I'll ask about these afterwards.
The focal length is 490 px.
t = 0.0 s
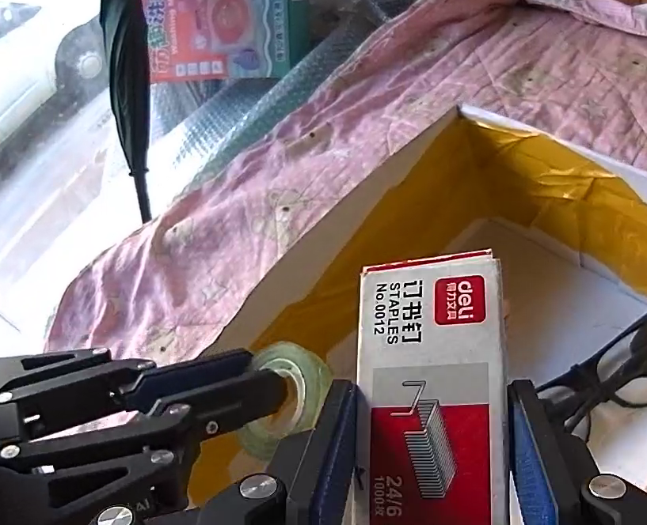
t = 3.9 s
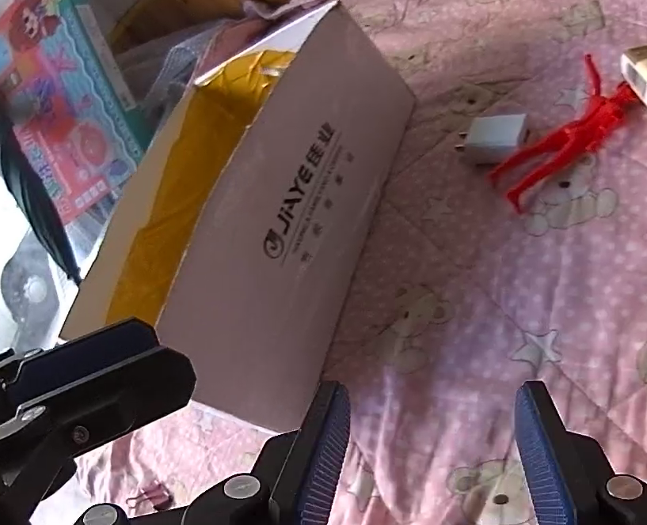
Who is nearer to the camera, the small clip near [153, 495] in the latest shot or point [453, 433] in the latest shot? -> That's point [453, 433] in the latest shot.
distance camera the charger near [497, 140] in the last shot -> Close to 11.7 inches.
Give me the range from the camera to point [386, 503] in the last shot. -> Close to 9.5 inches.
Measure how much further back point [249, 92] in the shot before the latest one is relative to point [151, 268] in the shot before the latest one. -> That's about 9.2 inches.
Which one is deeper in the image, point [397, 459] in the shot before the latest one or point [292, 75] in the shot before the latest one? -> Point [292, 75] in the shot before the latest one sits farther back.
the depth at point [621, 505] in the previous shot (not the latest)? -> I'd say 2.5 inches.
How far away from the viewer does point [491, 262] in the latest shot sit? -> Its depth is about 10.9 inches.
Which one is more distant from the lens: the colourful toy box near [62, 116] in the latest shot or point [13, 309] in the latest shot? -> Point [13, 309] in the latest shot is more distant.
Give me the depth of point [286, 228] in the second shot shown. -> Close to 12.2 inches.
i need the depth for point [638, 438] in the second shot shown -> 6.7 inches, roughly.
